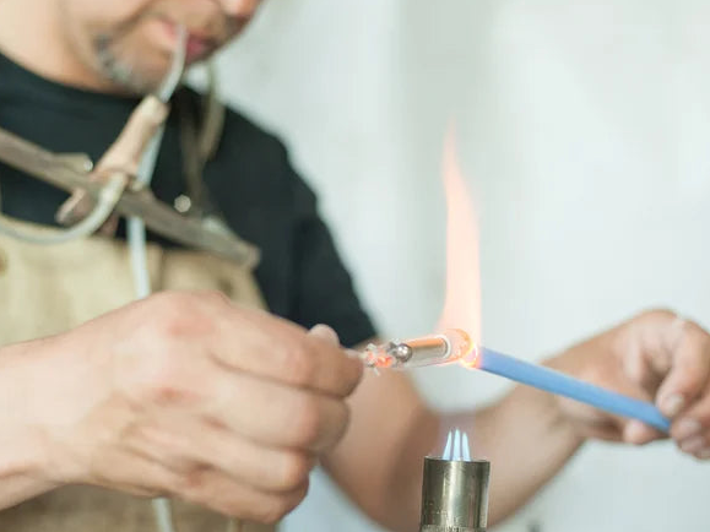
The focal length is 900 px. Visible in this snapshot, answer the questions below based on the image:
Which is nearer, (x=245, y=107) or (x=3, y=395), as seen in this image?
(x=3, y=395)

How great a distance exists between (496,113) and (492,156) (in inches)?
1.8

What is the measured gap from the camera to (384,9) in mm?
966

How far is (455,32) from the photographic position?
3.07 ft

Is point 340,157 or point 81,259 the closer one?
point 81,259

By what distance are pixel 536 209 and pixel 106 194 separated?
45cm

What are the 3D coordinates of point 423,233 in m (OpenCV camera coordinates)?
(0.07, -0.03, 0.95)

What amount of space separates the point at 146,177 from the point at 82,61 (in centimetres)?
16

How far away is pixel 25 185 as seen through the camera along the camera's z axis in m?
0.73

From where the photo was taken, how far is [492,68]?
93 cm

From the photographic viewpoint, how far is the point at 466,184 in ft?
3.02

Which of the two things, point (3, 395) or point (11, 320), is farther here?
point (11, 320)

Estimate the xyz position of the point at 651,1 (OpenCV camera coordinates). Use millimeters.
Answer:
(290, -259, 896)

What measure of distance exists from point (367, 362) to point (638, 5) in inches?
26.8

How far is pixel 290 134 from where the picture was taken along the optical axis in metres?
1.00

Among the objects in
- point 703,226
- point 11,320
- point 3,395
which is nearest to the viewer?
point 3,395

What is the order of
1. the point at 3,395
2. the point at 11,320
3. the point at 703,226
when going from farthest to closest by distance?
the point at 703,226 → the point at 11,320 → the point at 3,395

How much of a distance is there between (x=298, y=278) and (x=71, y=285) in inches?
10.4

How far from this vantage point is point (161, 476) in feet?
1.53

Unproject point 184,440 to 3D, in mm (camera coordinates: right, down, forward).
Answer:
(-88, 90, 456)

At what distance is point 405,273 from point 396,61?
23 centimetres

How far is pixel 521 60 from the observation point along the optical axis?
36.4 inches

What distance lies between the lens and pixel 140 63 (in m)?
0.76
